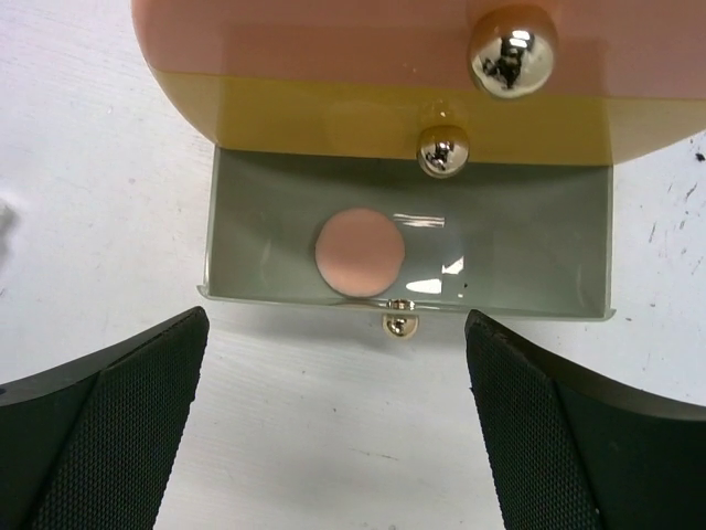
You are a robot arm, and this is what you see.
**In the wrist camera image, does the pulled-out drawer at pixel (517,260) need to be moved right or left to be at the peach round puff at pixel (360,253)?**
Left.

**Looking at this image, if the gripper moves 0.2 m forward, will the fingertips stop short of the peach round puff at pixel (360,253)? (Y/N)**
N.

